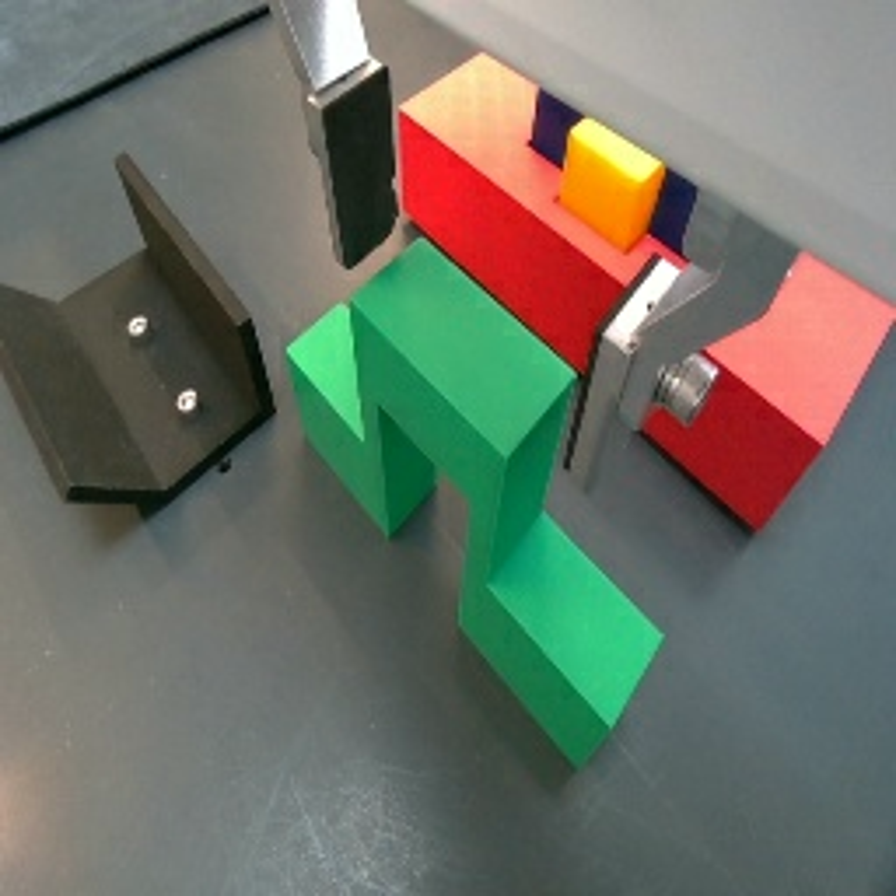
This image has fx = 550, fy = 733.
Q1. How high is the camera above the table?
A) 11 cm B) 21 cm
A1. B

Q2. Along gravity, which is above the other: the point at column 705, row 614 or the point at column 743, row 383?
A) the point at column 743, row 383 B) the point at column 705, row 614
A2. A

